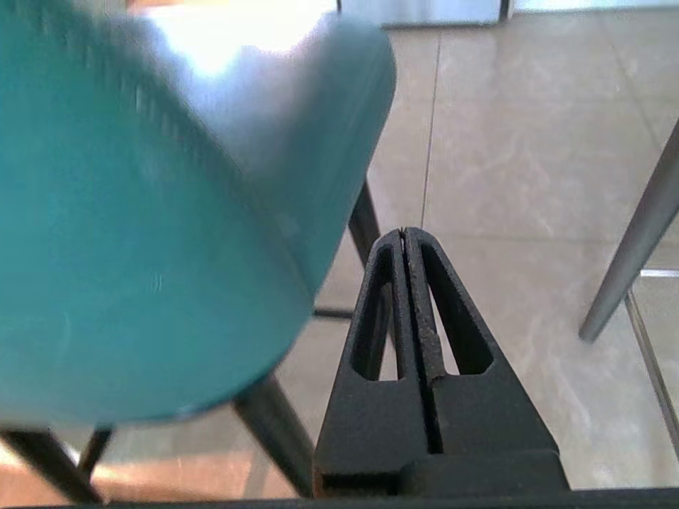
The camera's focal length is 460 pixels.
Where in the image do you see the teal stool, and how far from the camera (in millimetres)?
(x=89, y=211), 129 mm
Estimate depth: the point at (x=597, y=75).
Estimated at 1447 mm.
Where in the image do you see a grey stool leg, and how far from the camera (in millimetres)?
(x=663, y=205), 567 mm
